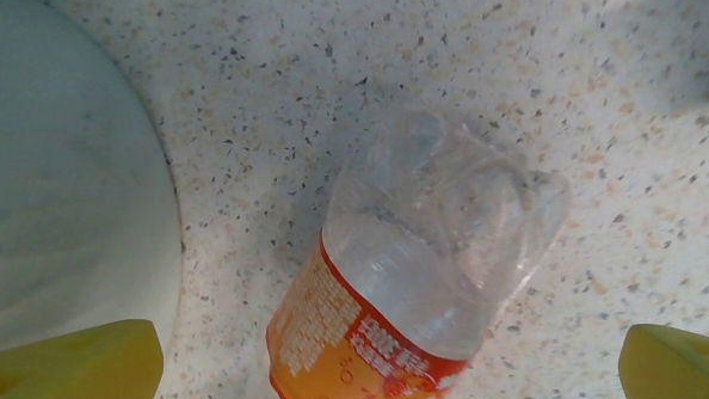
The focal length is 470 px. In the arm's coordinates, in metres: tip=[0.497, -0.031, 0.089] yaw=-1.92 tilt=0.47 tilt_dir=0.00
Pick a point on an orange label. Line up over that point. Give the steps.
Orange label: at (346, 358)
Going straight down, the gripper lands at: (400, 320)
Gap right in the image ≈ -0.014 m
Gap up in the image ≈ -0.011 m
Image right, in the arm's axes = (cos(yaw), sin(yaw)) = (cos(-1.92), sin(-1.92)) = (-0.342, -0.940)
Image up, in the arm's axes = (-sin(yaw), cos(yaw)) = (0.940, -0.342)
Move = gap right × image right + gap up × image up = -0.014 × (-0.342, -0.940) + (-0.011) × (0.940, -0.342) = (-0.006, 0.017) m
Target = tip + move = (0.497, -0.031) + (-0.006, 0.017) = (0.491, -0.014) m
Distance to move = √((-0.006)² + 0.017²) = 0.018 m
Lined up to begin with (within 0.02 m)? 0.018 < 0.02, so yes
